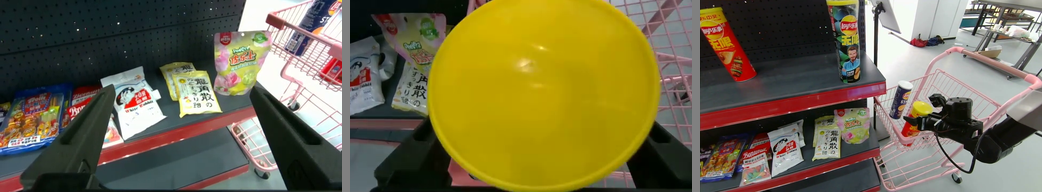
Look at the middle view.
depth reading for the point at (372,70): 50.2 cm
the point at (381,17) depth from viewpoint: 30.4 cm
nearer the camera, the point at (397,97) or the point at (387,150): the point at (397,97)
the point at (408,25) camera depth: 28.7 cm
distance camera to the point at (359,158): 110.0 cm
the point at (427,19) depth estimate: 26.4 cm
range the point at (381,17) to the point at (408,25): 6.2 cm
